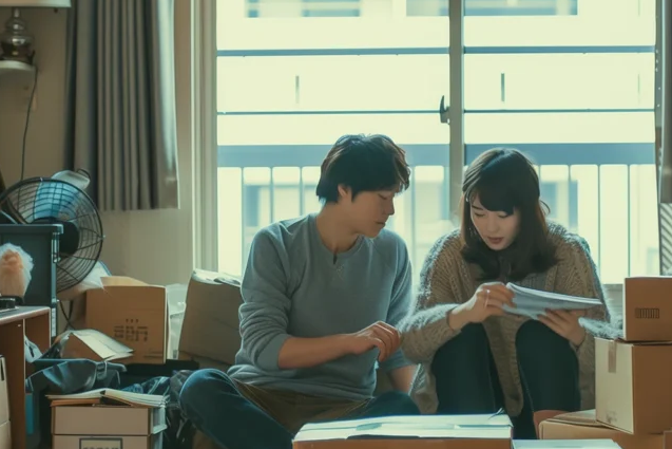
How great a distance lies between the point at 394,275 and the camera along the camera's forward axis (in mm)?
2972

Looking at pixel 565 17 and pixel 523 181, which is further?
pixel 565 17

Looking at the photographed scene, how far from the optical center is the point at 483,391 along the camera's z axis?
8.62 ft

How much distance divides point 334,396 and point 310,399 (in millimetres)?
65

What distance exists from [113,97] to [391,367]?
1533 millimetres

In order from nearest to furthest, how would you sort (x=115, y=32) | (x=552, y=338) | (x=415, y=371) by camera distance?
(x=552, y=338), (x=415, y=371), (x=115, y=32)

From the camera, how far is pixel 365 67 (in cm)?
406

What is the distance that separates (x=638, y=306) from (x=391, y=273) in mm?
893

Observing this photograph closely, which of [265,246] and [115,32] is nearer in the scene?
[265,246]

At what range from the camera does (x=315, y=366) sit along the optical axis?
289 cm

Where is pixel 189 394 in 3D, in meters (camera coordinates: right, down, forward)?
(-0.38, 0.45, 2.87)

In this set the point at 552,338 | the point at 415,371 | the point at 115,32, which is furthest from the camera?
the point at 115,32

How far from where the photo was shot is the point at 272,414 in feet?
9.57

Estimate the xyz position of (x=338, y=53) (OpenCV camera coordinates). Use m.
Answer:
(0.01, -0.64, 4.08)

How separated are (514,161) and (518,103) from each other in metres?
1.32

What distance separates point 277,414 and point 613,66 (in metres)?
1.92

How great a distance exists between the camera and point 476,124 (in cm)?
395

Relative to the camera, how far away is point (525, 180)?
2.69 meters

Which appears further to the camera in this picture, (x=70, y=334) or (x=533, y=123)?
(x=533, y=123)

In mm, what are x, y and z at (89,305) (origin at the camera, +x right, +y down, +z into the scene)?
(-790, 261, 3536)

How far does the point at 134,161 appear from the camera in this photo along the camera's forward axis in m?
3.88

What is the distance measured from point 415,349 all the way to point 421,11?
1.73 m

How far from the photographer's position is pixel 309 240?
9.54ft
